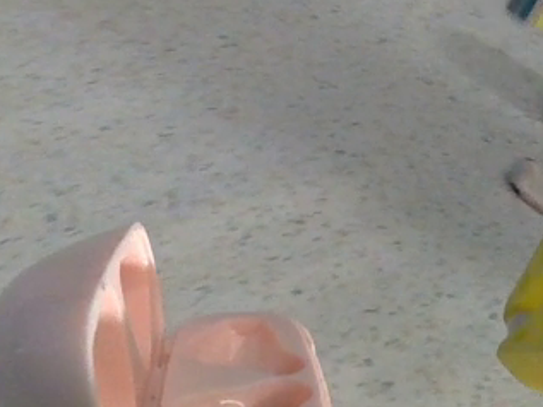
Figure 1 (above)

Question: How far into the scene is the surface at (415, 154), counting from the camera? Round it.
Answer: 37 centimeters

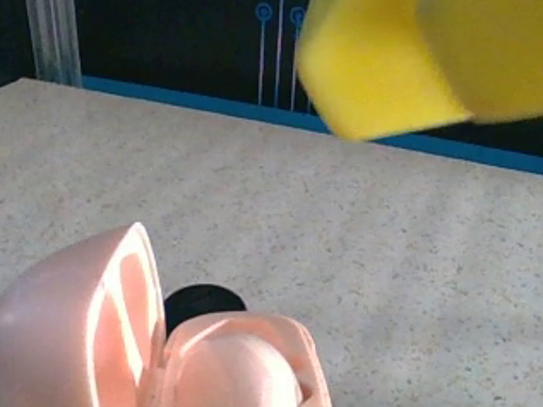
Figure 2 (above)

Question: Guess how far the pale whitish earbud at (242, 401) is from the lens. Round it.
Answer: 7 centimeters

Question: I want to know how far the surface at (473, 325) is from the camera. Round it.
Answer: 39 centimeters

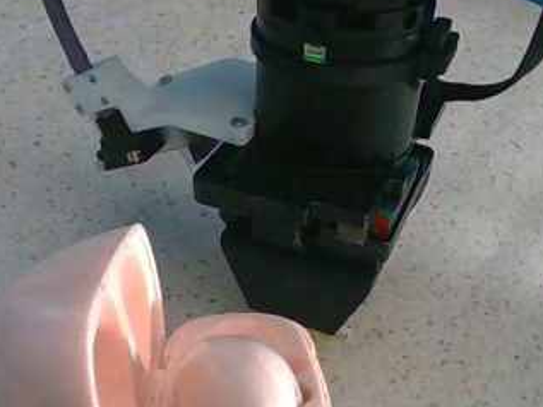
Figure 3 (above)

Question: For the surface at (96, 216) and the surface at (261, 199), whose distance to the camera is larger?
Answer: The surface at (96, 216)

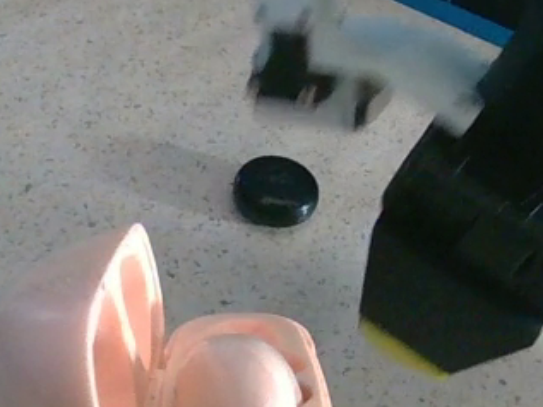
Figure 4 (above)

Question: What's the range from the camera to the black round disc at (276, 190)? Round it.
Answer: 37 centimeters

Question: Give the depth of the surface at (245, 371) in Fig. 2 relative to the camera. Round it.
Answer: 7 centimeters

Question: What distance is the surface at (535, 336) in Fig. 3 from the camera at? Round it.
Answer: 32 centimeters

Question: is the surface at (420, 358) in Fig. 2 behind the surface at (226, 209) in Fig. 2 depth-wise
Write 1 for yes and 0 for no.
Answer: 0

